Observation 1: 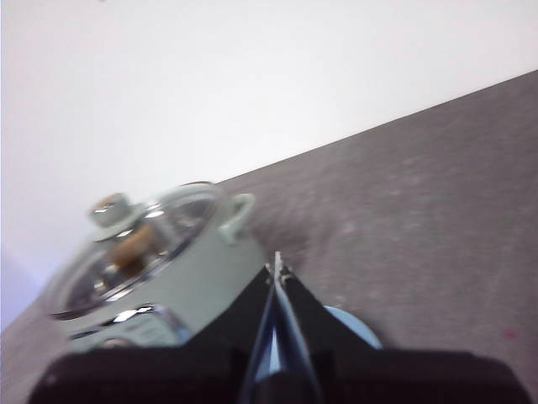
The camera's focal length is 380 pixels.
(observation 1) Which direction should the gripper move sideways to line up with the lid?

left

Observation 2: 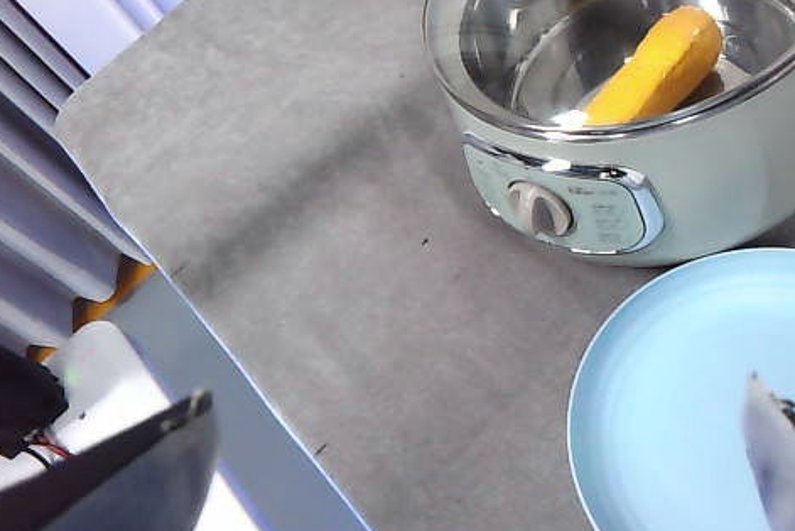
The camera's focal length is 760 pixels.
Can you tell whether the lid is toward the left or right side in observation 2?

right

